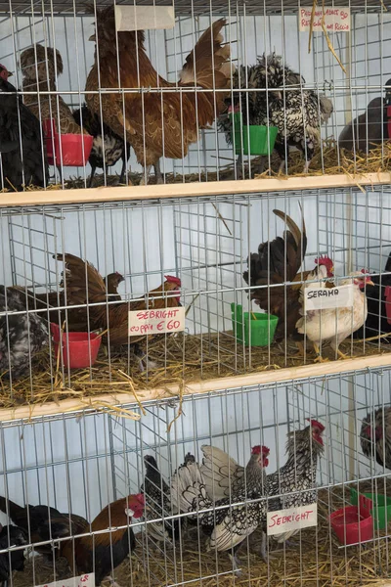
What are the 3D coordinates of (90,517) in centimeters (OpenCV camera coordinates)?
(-33, 71, 254)

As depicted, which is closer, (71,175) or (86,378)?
(86,378)

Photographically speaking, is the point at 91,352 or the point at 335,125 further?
the point at 335,125

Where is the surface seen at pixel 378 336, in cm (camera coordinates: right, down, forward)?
(52, 12, 228)

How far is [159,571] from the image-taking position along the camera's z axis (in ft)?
7.49

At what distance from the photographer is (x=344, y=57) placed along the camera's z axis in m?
2.72

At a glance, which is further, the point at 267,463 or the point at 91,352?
the point at 267,463

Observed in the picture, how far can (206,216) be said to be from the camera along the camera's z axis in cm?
240

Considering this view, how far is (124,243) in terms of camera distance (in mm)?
2336

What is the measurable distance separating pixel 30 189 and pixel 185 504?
3.36 ft

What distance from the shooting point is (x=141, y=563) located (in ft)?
7.62

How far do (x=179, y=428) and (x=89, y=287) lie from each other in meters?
0.80

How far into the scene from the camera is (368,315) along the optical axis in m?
2.49

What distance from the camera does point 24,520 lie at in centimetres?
218

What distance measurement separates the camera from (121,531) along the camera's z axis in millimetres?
2146

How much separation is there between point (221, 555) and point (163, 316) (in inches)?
33.0

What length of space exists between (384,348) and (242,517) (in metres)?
0.62

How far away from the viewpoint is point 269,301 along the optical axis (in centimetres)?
214

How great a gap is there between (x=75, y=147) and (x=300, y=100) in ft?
2.16

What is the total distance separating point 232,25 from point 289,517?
1486 mm

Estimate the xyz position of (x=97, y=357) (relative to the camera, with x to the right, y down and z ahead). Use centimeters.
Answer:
(-26, 17, 212)
